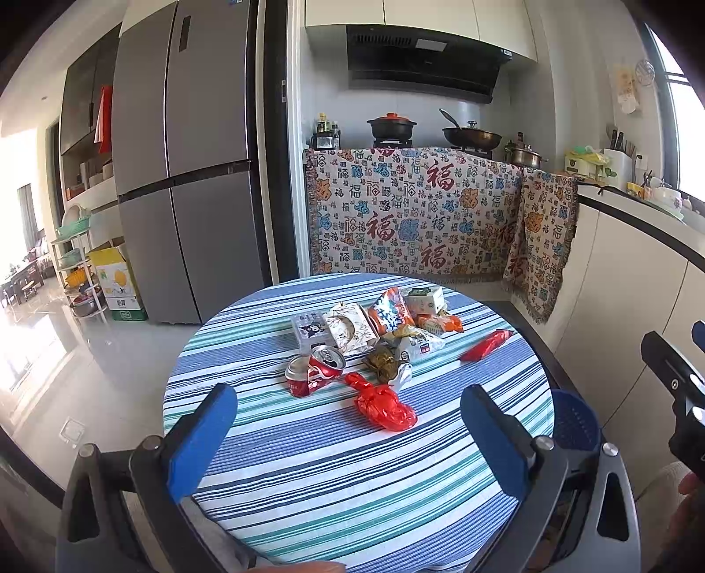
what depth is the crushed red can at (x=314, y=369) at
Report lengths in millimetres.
355
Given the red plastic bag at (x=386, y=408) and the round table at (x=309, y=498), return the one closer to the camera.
round table
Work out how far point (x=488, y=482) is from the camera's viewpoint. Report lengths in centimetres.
22.7
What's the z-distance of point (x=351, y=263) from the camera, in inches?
45.9
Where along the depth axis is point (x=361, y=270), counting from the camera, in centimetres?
118.4
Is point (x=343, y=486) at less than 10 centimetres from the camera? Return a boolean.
false
